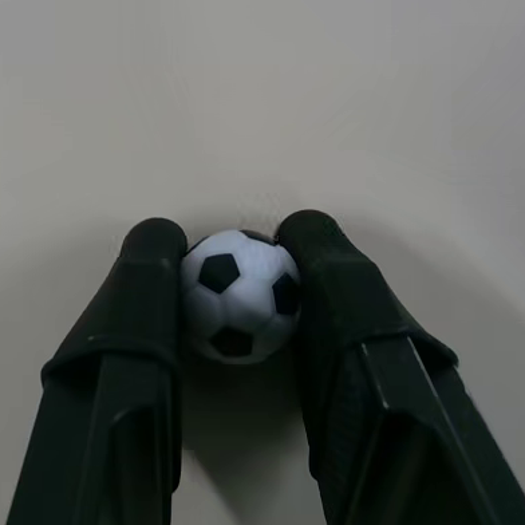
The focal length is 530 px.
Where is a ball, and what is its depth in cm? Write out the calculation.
Pixel: (241, 292)
Edge pixels: (240, 231), (240, 363)
Size in the image = 363 - 231 = 132 px
Real size ~ 2.0 cm
Depth = focal length * real size / size in the image = 530 * 2.0 / 132 = 8.0 cm
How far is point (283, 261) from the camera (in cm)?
8.0
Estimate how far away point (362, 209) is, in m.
0.11
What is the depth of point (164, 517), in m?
0.07
